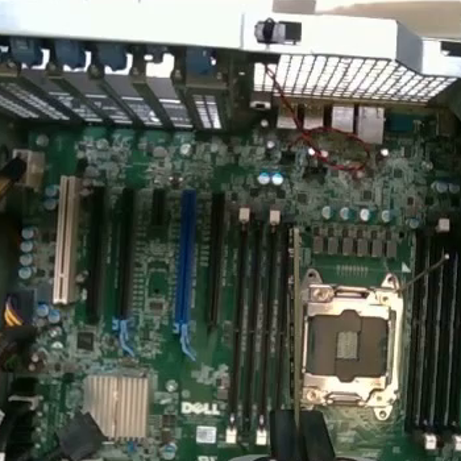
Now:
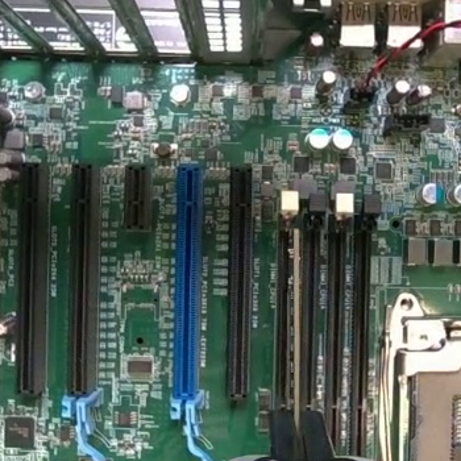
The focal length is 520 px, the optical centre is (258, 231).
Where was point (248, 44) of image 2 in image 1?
[224, 123]
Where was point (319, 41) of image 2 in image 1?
[265, 124]
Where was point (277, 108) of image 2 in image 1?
[241, 159]
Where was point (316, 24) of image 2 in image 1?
[263, 114]
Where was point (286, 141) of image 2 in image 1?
[246, 179]
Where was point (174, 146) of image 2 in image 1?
[181, 179]
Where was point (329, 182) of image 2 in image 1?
[270, 203]
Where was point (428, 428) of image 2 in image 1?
[321, 348]
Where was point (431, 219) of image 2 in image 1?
[328, 227]
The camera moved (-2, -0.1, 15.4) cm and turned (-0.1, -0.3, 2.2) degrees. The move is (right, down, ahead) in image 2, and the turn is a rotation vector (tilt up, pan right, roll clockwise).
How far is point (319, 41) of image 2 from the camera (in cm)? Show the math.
In image 1: (265, 124)
Lens distortion: small
Corrected for the turn = (265, 124) rotated by (0.1, 0.3, -2.2) degrees = (264, 123)
Shift in y = 123 - 41 = 82 px
Pixels from centre = 123 - 231 = -108 px
Depth = (focal length × move down - pixels from centre × move ahead) / shift = (520 × (-0.1) - (-108) × 15.4) / 82 = (-52 - (-1663.2)) / 82 = 1611.2 / 82 = 19.6 cm
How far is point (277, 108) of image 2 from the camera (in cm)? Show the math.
In image 1: (241, 159)
Lens distortion: small
Corrected for the turn = (241, 159) rotated by (0.1, 0.3, -2.2) degrees = (241, 159)
Shift in y = 159 - 108 = 51 px
Pixels from centre = 159 - 231 = -72 px
Depth = (focal length × move down - pixels from centre × move ahead) / shift = (520 × (-0.1) - (-72) × 15.4) / 51 = (-52 - (-1108.8)) / 51 = 1056.8 / 51 = 20.7 cm
